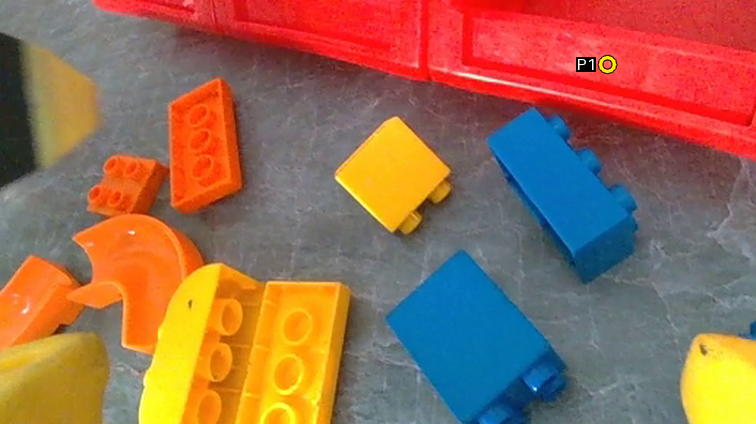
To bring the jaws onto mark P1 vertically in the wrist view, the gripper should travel 1.9 cm up.
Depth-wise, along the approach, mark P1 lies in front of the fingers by 9.9 cm.
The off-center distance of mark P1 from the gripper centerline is 6.4 cm right.
